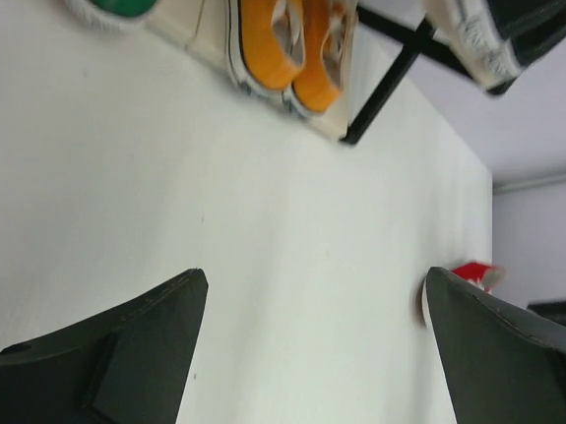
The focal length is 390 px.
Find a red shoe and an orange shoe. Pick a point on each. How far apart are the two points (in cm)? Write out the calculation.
Red shoe: at (485, 275), depth ≈ 71.7 cm
Orange shoe: at (264, 28), depth ≈ 37.0 cm
Offset across the image ≈ 46.8 cm
Depth offset = 71.7 − 37.0 = 34.7 cm
Distance = √(offset across the image² + depth offset²) = √(46.8² + 34.7²) = 58.3 cm
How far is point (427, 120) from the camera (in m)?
0.771
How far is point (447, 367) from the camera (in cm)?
12.6
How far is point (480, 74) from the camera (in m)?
0.369
